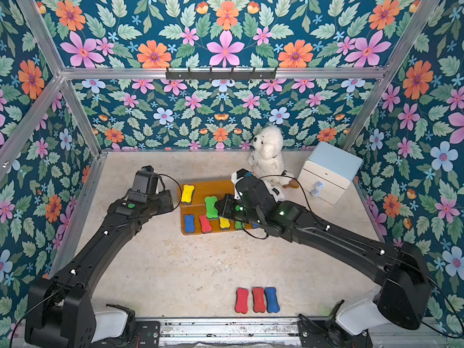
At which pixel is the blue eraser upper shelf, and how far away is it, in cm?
(272, 305), 78.8 cm
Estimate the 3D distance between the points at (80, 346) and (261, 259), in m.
0.620
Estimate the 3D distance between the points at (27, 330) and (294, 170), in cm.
106.0
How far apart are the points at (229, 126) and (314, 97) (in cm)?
37.0
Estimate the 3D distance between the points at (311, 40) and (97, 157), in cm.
103.0
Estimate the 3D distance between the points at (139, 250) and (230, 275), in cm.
33.4
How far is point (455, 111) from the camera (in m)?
0.714
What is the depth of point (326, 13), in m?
0.814
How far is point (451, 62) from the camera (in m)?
0.724
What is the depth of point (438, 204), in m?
0.775
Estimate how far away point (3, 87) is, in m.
0.720
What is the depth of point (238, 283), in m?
0.851
